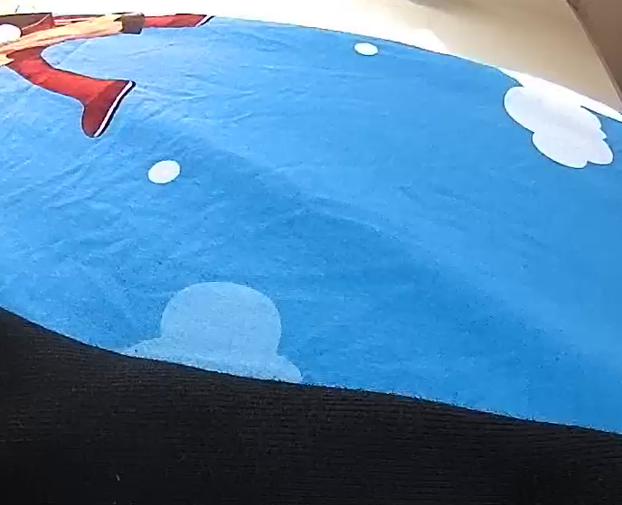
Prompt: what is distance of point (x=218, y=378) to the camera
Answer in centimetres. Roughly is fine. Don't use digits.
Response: twelve centimetres

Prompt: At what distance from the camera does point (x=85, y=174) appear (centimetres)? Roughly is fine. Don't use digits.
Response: twenty centimetres

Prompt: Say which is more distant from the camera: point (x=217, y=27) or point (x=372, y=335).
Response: point (x=217, y=27)

